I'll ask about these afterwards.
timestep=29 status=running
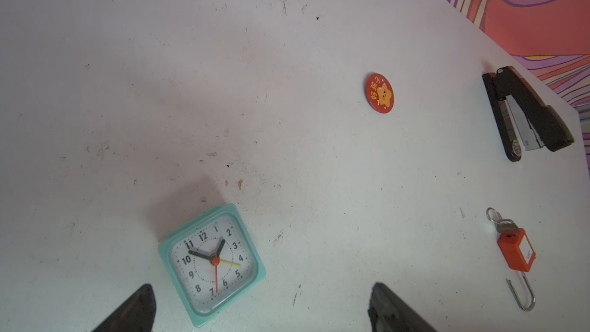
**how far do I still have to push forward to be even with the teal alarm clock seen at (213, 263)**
About 5.9 cm

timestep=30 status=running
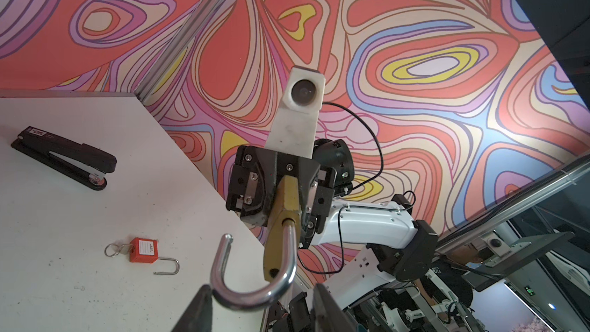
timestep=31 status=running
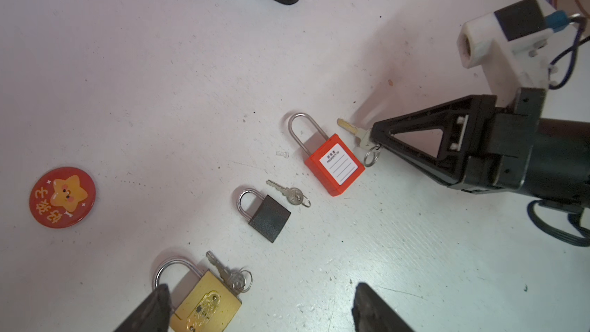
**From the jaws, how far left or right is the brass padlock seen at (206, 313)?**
Left: 4.3 cm

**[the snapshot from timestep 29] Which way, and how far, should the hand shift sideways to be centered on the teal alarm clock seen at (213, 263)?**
Left: 3.3 cm

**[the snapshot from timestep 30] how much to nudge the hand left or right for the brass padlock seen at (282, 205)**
Right: 1.3 cm

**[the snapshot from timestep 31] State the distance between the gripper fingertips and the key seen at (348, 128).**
About 21.6 cm

